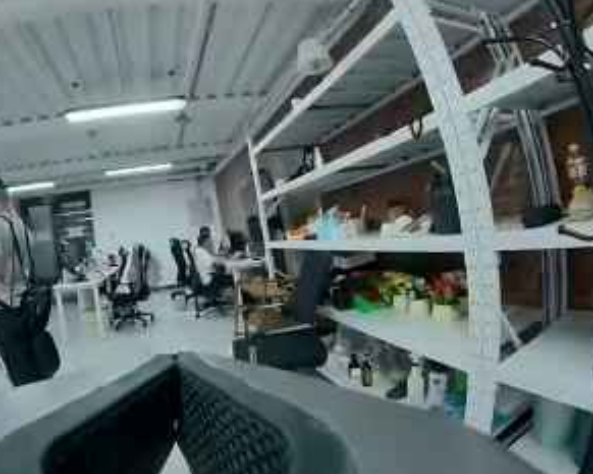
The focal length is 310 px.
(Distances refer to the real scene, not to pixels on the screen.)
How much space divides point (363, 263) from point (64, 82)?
3.24 metres

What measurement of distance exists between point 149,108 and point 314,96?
184.2cm

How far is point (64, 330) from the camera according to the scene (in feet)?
10.39

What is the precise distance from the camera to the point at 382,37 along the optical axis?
119.4cm

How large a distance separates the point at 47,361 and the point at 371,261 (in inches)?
91.59

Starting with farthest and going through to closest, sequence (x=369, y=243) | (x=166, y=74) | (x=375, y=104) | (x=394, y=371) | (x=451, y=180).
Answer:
(x=166, y=74) → (x=375, y=104) → (x=394, y=371) → (x=369, y=243) → (x=451, y=180)

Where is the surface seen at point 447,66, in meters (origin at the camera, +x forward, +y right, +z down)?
(0.997, 0.549, -0.547)

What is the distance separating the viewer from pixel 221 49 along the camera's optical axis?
8.734 ft

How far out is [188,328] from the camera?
381.4 centimetres

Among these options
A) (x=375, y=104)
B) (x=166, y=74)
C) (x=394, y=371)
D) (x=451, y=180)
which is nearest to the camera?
(x=451, y=180)

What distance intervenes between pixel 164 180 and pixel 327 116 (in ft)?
13.22

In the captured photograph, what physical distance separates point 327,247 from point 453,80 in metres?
1.15

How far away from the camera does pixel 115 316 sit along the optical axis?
4.11 metres

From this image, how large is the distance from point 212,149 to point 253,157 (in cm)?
279.8

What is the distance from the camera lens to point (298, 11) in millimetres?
2369

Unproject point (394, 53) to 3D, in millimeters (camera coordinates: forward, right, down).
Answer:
(1438, 533, -863)

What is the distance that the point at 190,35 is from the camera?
228.3cm

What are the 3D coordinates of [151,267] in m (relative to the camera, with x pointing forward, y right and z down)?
(4.164, -2.053, 0.492)

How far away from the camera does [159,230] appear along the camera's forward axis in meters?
5.21

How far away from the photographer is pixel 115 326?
153.10 inches

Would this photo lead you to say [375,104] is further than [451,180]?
Yes

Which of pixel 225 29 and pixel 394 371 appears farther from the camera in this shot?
pixel 225 29

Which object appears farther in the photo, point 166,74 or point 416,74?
point 166,74
